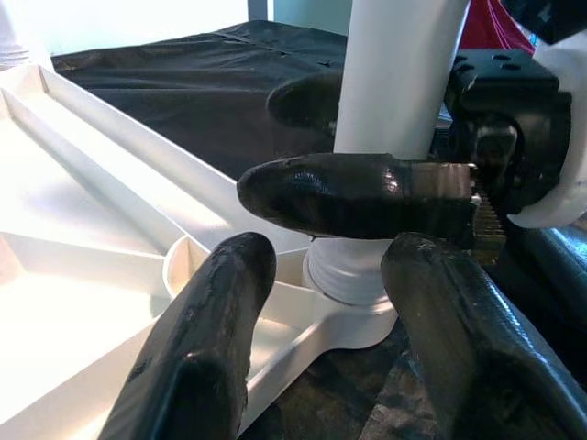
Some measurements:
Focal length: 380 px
Which is closer: the spot at [436, 212], the spot at [457, 426]? Answer in a sentence. Pretty sure it's the spot at [457, 426].
Which would the camera see as farther away: the spot at [263, 192] or the spot at [415, 269]? Answer in a sentence. The spot at [263, 192] sits farther back.
Estimate how far from the lens the spot at [351, 216] is. Tell me briefly. Approximately 106 millimeters.
